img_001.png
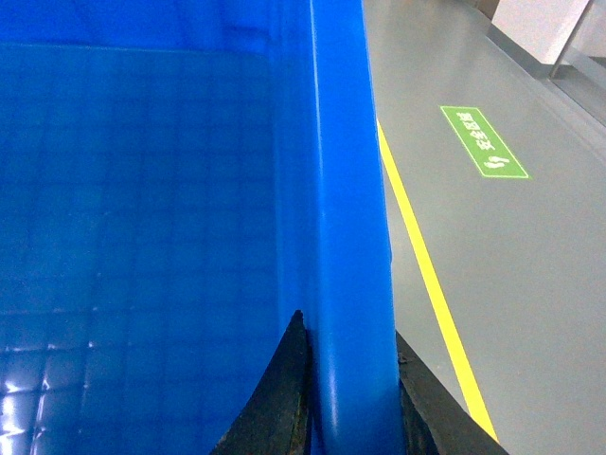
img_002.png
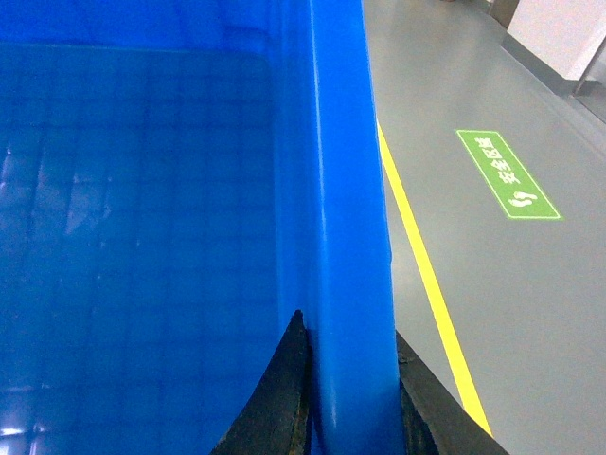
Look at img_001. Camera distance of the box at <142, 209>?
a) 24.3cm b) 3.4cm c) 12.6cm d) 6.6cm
a
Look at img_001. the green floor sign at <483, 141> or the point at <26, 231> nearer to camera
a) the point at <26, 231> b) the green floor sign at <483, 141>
a
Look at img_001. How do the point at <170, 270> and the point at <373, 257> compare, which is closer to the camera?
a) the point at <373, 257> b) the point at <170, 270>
a
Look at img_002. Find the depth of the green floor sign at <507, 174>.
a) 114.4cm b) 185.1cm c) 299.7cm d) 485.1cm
b
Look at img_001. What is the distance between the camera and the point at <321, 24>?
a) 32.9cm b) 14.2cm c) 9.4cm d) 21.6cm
c
